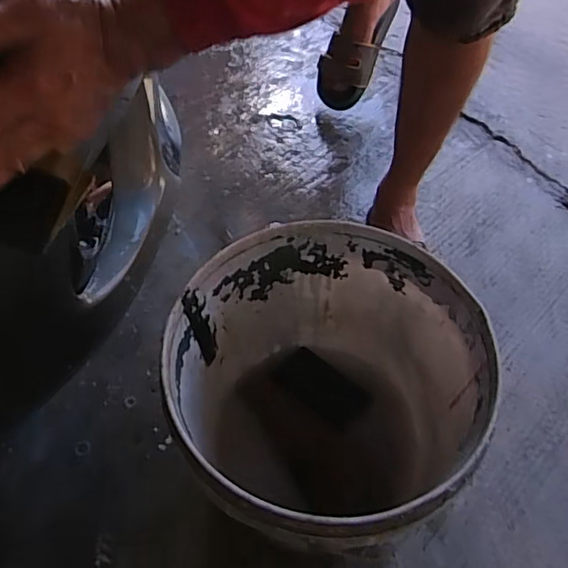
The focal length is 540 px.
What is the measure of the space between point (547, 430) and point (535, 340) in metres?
0.14

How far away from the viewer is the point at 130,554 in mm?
682

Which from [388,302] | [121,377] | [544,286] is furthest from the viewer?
[544,286]

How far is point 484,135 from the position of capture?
1.09 metres

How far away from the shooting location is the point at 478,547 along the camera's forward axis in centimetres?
69.0

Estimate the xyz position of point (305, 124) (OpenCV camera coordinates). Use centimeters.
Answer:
(4.5, -33.0, 111.8)

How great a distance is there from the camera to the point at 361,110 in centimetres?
112.9

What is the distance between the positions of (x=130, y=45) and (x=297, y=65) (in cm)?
94.5

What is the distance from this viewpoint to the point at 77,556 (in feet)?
2.22

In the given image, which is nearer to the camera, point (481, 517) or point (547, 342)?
point (481, 517)

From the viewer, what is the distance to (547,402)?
79.3cm

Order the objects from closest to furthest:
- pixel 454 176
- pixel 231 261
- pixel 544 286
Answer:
pixel 231 261 → pixel 544 286 → pixel 454 176

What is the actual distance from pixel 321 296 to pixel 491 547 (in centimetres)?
38.6

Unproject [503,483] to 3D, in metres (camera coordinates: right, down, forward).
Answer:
(0.294, 0.268, 0.732)

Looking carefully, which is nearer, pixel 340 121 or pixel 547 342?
pixel 547 342

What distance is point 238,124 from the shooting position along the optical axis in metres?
1.12

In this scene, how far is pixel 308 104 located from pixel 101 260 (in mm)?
711

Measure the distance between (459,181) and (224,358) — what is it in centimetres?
61.5

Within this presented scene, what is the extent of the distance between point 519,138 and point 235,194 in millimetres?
578

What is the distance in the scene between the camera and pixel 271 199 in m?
1.01

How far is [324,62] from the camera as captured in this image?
1.11 meters

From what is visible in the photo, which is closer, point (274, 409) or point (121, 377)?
point (274, 409)

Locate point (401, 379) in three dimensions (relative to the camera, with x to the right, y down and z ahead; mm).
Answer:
(153, 124, 706)
